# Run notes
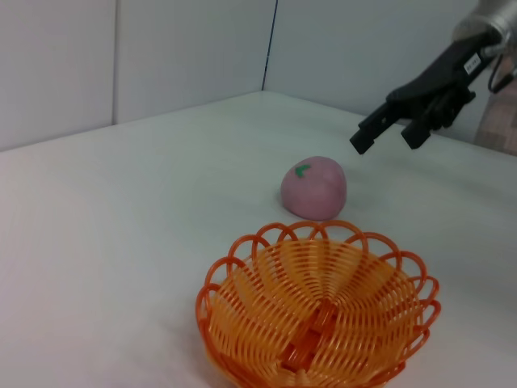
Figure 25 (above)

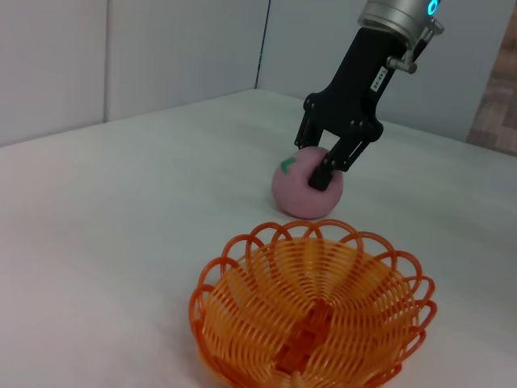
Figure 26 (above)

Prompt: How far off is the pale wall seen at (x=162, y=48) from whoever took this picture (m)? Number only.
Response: 0.641

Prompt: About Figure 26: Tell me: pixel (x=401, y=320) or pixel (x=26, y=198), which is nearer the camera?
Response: pixel (x=401, y=320)

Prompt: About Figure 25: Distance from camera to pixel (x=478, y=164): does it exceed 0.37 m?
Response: Yes

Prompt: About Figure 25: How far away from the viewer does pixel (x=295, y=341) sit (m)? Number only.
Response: 0.287

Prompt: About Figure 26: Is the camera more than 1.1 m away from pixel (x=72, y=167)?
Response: No

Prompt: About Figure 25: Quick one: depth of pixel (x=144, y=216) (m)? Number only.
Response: 0.413

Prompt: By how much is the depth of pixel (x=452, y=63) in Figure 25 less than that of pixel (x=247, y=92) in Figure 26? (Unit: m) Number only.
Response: 0.430

